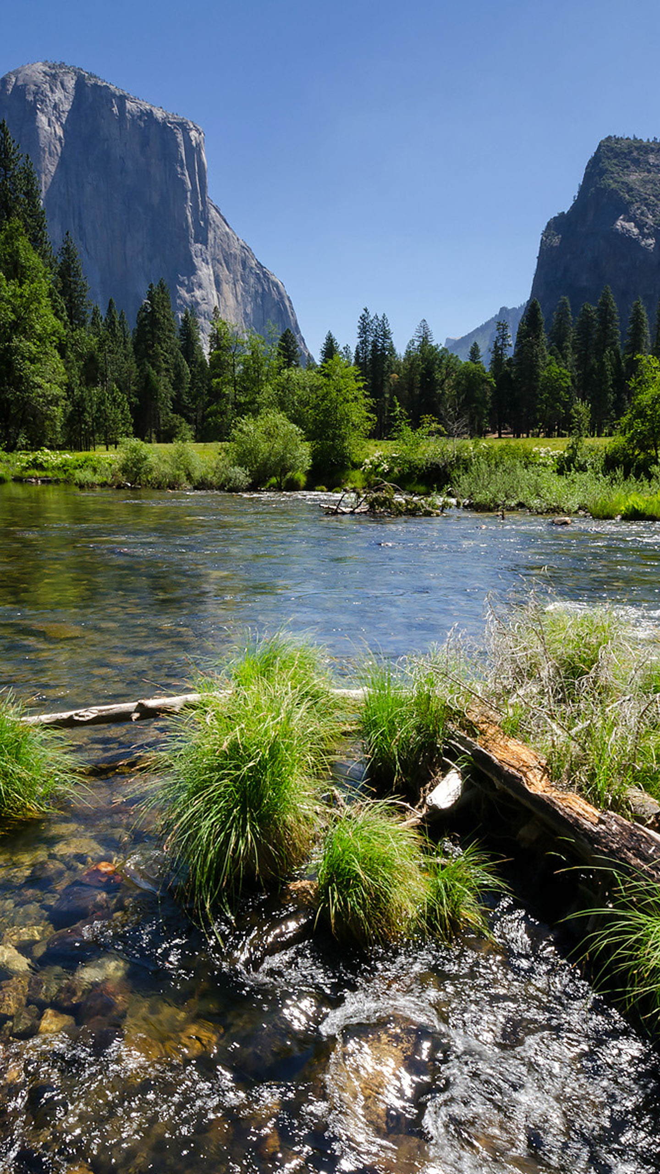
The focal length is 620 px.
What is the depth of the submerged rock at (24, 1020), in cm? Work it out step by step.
Edge pixels: (26, 1006), (26, 1039)
Real span ≈ 14.5 cm
Span in pixels = 1039 − 1006 = 33 px
Depth = focal length × real span ÷ span in pixels = 620 × 14.5 ÷ 33 = 272.4 cm
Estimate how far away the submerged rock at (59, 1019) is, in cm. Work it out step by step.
Edge pixels: (39, 1025), (75, 1025)
Real span ≈ 16.2 cm
Span in pixels = 75 − 39 = 36 px
Depth = focal length × real span ÷ span in pixels = 620 × 16.2 ÷ 36 = 279.0 cm
